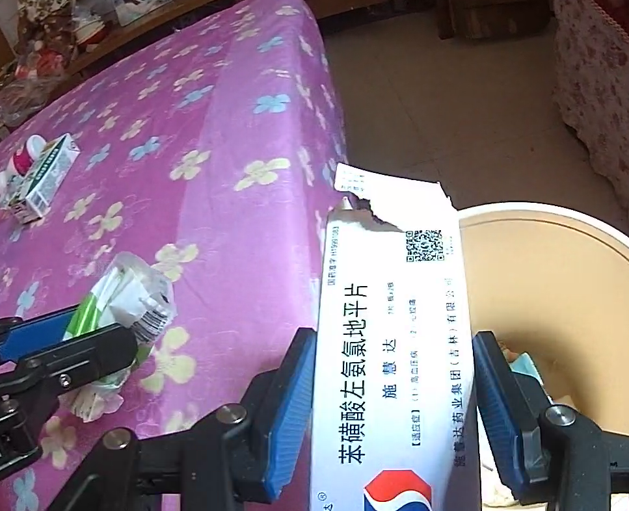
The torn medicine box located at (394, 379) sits 10.3 cm from the camera.
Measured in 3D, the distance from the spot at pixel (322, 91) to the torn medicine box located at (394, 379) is 51.2 cm.
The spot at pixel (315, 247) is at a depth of 27.2 cm.
